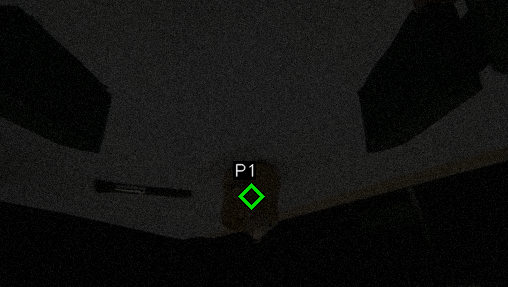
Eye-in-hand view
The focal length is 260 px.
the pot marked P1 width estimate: 7.5 centimeters
